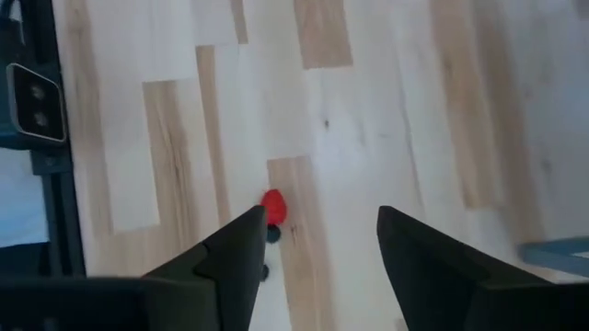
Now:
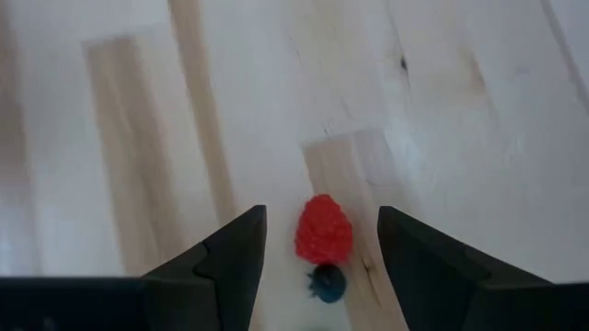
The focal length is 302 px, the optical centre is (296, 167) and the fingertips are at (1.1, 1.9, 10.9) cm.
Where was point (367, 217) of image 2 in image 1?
[296, 203]
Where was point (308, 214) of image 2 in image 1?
[266, 198]
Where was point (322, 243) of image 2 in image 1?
[271, 214]
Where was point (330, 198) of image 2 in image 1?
[278, 191]
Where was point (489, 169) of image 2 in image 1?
[360, 184]
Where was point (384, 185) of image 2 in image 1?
[306, 186]
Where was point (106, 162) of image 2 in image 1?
[152, 155]
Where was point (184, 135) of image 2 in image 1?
[200, 144]
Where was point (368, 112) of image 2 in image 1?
[304, 146]
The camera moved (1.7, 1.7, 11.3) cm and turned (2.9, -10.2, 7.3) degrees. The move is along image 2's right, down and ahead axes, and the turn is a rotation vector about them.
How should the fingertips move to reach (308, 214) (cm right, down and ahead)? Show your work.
Match in image 1: (266, 198)
Lens distortion: small, but the parallax is too slight for a reliable depth
Estimated depth ≈ 11.9 cm
Right of the camera = (x - centre x) * depth / focal length = (308 - 296) * 11.9 / 302 = 0.5 cm
Down from the camera = (y - centre y) * depth / focal length = (214 - 167) * 11.9 / 302 = 1.9 cm
Offset = (right, down, depth) - fingertips = (0.5, 1.9, 11.9) - (1.1, 1.9, 10.9) = (-0.6, 0.0, 1.0) cm
Is that point where the fingertips would close? maybe
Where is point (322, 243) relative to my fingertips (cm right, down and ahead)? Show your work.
Match in image 1: (271, 214)
Lens distortion: small, but the parallax is too slight for a reliable depth
Estimated depth ≈ 11.5 cm
Right of the camera = (x - centre x) * depth / focal length = (322 - 296) * 11.5 / 302 = 1.0 cm
Down from the camera = (y - centre y) * depth / focal length = (243 - 167) * 11.5 / 302 = 2.9 cm
Offset = (right, down, depth) - fingertips = (1.0, 2.9, 11.5) - (1.1, 1.9, 10.9) = (-0.1, 1.0, 0.6) cm
Is that point where the fingertips would close? maybe
